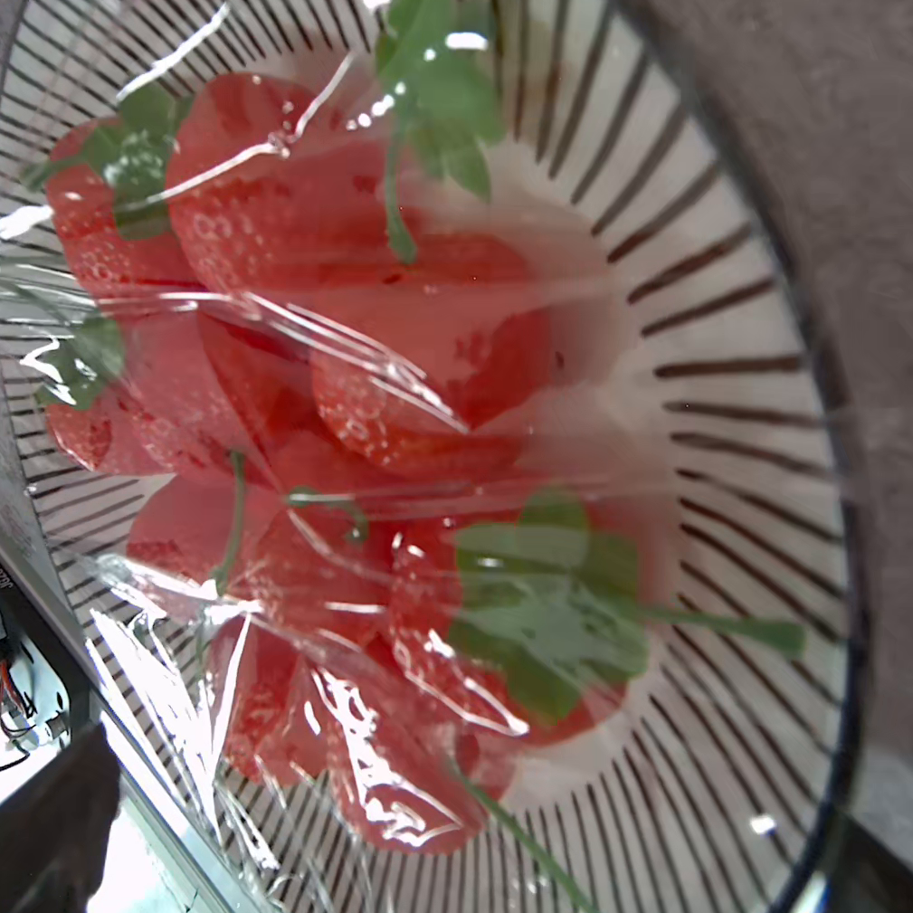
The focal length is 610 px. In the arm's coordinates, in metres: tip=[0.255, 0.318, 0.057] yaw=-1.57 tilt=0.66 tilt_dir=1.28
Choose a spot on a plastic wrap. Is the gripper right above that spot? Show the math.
Plastic wrap: pixel (414, 381)
Where the gripper would land: (540, 618)
Gap right in the image ≈ -0.007 m
Gap up in the image ≈ 0.054 m
Image right, in the arm's axes = (cos(yaw), sin(yaw)) = (cos(-1.57), sin(-1.57)) = (0.001, -1.000)
Image up, in the arm's axes = (-sin(yaw), cos(yaw)) = (1.000, 0.001)
Move = gap right × image right + gap up × image up = -0.007 × (0.001, -1.000) + 0.054 × (1.000, 0.001) = (0.054, 0.007) m
Target = tip + move = (0.255, 0.318) + (0.054, 0.007) = (0.309, 0.325) m
Length of the move = √(0.054² + 0.007²) = 0.054 m
Lined up (within 0.02 m)? 0.054 ≥ 0.02, so no
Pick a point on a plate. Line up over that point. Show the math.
Plate: pixel (691, 838)
Where the gripper would land: (540, 618)
Gap right in the image ≈ 0.036 m
Gap up in the image ≈ -0.022 m
Image right, in the arm's axes = (cos(yaw), sin(yaw)) = (cos(-1.57), sin(-1.57)) = (0.001, -1.000)
Image up, in the arm's axes = (-sin(yaw), cos(yaw)) = (1.000, 0.001)
Move = gap right × image right + gap up × image up = 0.036 × (0.001, -1.000) + (-0.022) × (1.000, 0.001) = (-0.022, -0.036) m
Target = tip + move = (0.255, 0.318) + (-0.022, -0.036) = (0.233, 0.282) m
Length of the move = √((-0.022)² + (-0.036)²) = 0.042 m
Already lined up (within 0.02 m)? 0.042 ≥ 0.02, so no
